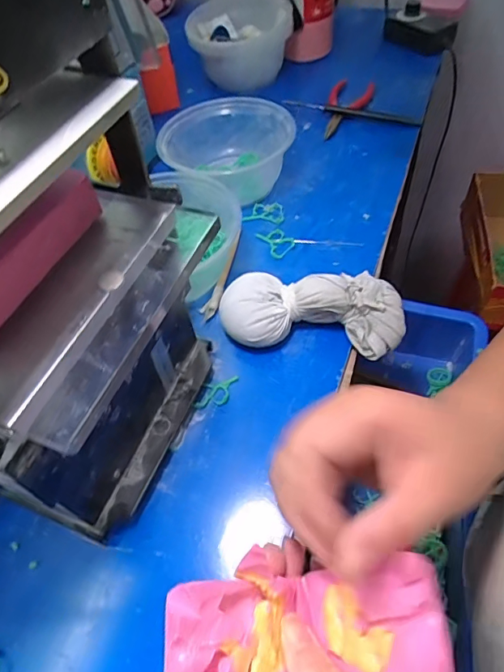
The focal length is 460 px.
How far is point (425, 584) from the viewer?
169mm

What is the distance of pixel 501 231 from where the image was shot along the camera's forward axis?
2.701ft

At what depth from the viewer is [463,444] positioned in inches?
7.75

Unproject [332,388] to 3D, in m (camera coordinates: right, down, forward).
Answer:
(0.060, 0.039, 0.341)

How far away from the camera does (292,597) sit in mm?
212

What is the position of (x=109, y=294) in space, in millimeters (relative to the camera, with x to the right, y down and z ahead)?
(-65, -19, 208)

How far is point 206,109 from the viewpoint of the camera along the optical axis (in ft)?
1.608

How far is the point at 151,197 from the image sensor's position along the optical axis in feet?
0.796

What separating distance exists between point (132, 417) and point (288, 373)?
12.2 cm

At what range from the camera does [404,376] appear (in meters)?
0.489

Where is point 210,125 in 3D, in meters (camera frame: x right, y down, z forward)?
(-0.046, -0.232, 0.502)

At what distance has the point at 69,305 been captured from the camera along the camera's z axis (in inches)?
8.15

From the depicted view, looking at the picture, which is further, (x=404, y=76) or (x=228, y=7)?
(x=228, y=7)

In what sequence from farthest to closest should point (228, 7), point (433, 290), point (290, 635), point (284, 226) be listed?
point (433, 290)
point (228, 7)
point (284, 226)
point (290, 635)

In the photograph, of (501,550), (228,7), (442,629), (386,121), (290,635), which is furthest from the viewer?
(228,7)

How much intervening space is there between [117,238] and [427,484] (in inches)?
7.23

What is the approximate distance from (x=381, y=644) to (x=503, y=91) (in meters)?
0.945

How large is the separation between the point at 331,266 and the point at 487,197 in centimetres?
49.3

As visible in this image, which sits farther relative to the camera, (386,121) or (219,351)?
(386,121)

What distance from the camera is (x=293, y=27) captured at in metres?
0.606

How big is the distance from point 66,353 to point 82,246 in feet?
0.231

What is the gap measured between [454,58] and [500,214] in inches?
11.29
